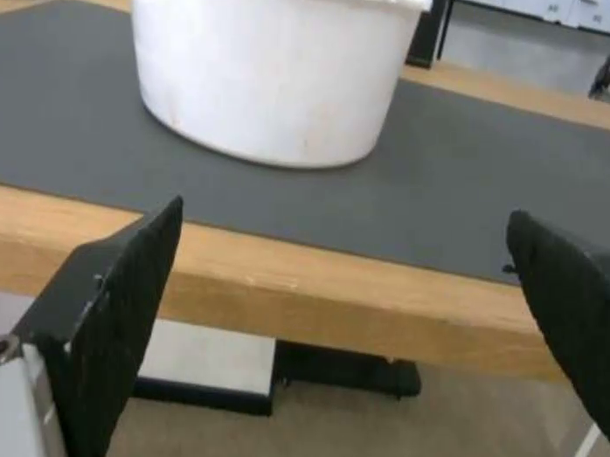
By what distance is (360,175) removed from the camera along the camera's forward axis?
0.992ft

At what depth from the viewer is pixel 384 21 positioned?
252 millimetres

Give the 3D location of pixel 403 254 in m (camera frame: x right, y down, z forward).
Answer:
(0.054, 0.011, 0.235)

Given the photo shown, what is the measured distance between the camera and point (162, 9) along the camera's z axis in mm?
244

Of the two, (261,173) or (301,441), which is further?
(301,441)

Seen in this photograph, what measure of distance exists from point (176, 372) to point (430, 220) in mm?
961

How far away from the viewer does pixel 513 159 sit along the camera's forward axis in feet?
1.327

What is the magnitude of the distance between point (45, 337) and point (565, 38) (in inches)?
136.96

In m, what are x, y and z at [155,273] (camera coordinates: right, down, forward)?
(-0.039, 0.009, 0.112)

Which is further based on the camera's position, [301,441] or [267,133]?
[301,441]

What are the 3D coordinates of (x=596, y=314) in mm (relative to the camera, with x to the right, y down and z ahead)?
(62, 14, 89)

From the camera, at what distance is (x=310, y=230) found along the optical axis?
0.771 feet

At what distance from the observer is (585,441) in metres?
1.082

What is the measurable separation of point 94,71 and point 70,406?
327 millimetres

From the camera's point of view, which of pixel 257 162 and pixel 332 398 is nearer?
pixel 257 162

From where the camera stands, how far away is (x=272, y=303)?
7.96 inches

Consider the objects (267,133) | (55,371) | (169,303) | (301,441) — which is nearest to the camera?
(55,371)

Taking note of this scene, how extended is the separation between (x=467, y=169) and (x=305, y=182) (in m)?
0.159

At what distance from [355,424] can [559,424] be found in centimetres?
67.9

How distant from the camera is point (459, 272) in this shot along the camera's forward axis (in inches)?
9.16

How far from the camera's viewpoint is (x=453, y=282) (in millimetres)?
227

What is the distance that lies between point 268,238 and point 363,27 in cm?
10.8

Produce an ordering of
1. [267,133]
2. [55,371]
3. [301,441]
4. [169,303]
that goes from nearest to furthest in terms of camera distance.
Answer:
[55,371] → [169,303] → [267,133] → [301,441]
